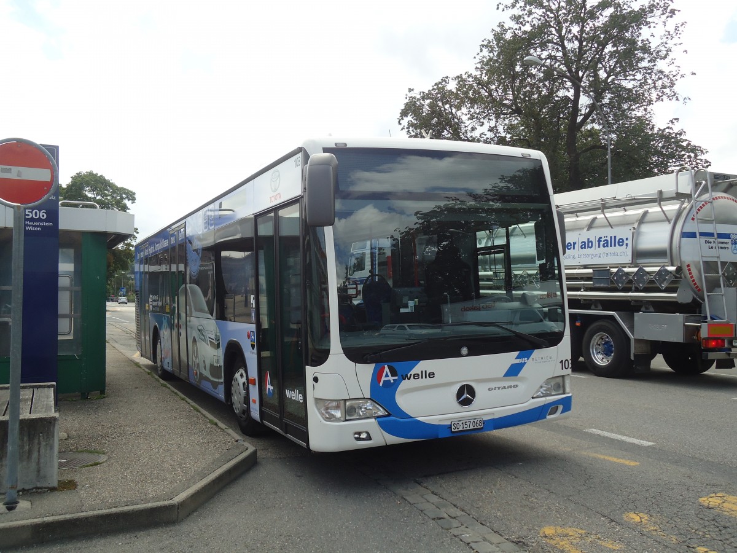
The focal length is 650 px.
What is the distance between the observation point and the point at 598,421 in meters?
7.81

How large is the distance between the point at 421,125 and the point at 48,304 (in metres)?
26.1

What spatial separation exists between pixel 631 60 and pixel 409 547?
92.6 feet

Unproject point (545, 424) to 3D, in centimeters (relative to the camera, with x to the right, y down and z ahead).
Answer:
(209, 175, 768)

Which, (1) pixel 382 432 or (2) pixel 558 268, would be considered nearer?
(1) pixel 382 432

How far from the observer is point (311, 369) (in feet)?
17.0

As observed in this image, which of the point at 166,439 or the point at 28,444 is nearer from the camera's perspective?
the point at 28,444

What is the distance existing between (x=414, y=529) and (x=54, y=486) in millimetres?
2814

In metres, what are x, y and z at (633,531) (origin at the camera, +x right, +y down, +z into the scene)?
(1.73, 1.67, 4.25)

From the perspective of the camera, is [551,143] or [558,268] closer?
[558,268]

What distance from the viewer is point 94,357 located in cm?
952

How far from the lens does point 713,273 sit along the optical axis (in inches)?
411

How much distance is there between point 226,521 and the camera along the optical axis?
4.66 metres

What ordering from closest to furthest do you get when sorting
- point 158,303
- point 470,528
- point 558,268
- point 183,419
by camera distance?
point 470,528 < point 558,268 < point 183,419 < point 158,303

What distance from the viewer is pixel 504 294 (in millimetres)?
5727

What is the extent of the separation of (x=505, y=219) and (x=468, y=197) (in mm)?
422

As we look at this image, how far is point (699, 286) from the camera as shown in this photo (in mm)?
10320

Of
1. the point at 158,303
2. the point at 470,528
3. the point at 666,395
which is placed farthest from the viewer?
the point at 158,303

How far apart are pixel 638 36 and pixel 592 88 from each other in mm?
2933

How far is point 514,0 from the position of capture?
29.6m

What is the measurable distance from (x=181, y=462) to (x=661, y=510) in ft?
12.8

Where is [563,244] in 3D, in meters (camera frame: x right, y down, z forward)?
(1.86, -0.30, 6.20)

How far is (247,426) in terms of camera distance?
7203 millimetres
